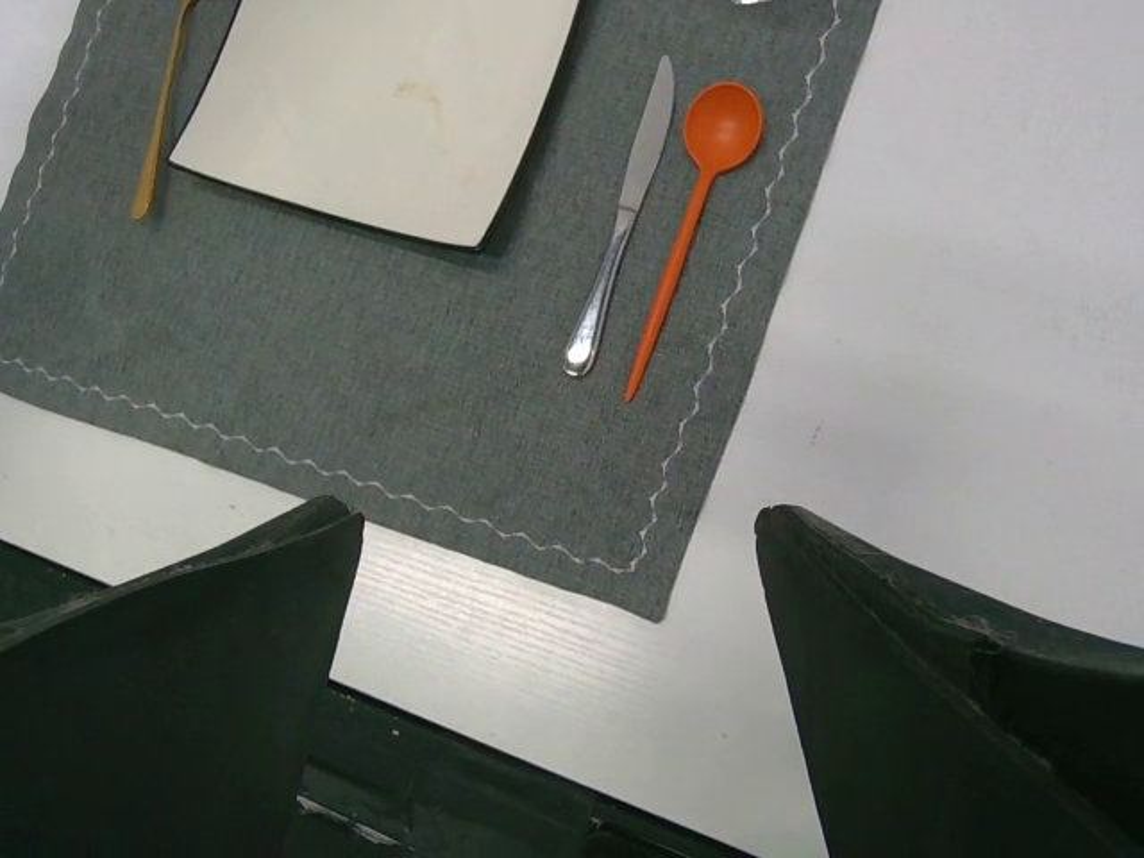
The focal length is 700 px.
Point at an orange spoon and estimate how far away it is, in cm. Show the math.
Position in the image: (724, 117)
Opposite edges: (633, 397), (738, 84)
Size in the image = sqrt((738 - 633)^2 + (397 - 84)^2) = 330 px
Real size ≈ 17.4 cm
Depth = focal length * real size / size in the image = 700 * 17.4 / 330 = 36.9 cm
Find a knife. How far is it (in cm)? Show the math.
Position in the image: (581, 349)
Opposite edges: (573, 376), (673, 68)
Size in the image = sqrt((673 - 573)^2 + (376 - 68)^2) = 324 px
Real size ≈ 18.1 cm
Depth = focal length * real size / size in the image = 700 * 18.1 / 324 = 39.1 cm
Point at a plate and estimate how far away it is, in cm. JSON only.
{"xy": [383, 115], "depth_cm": 40.9}
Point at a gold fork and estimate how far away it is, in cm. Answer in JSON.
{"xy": [145, 195], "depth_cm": 43.9}
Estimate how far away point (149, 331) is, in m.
0.433
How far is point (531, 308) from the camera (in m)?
0.389
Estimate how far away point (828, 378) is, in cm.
35.9
